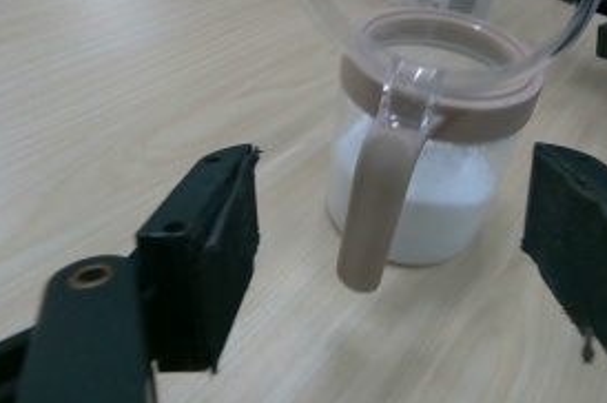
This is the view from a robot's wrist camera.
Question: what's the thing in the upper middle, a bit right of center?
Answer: it's a clear jar with a handle and some white contents.

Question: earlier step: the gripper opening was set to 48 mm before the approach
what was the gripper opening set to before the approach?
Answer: it was set to 48 mm.

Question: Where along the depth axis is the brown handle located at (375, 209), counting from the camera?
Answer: About 152 millimetres from the camera.

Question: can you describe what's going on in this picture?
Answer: a clear jar with a brownish-pink collar and handle sits on a light wood-grain surface, with white stuff inside it. its clear lid looks flipped open, and two dark gripper fingers reach in from the left and right.

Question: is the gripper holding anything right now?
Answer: no, nothing

